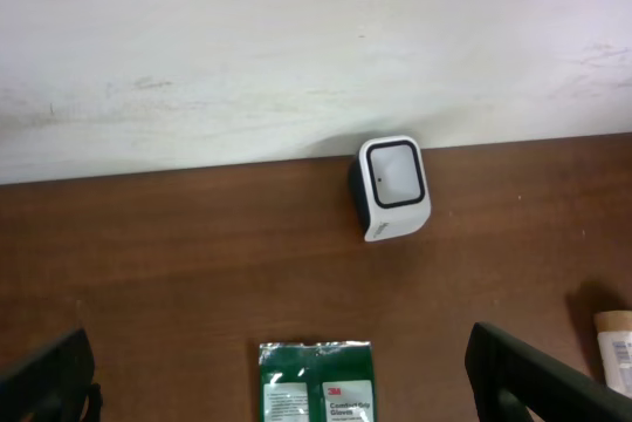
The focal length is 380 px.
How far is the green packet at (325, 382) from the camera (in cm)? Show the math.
Physical size: about 13.8 cm
Opposite edges: (260, 384), (374, 381)
Apparent size = sqrt((374 - 260)^2 + (384 - 381)^2) = 114 px
Distance = focal length * physical size / apparent size = 380 * 13.8 / 114 = 46.0 cm
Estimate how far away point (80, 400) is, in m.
0.088
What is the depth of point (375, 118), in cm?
51.4
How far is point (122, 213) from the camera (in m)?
0.511
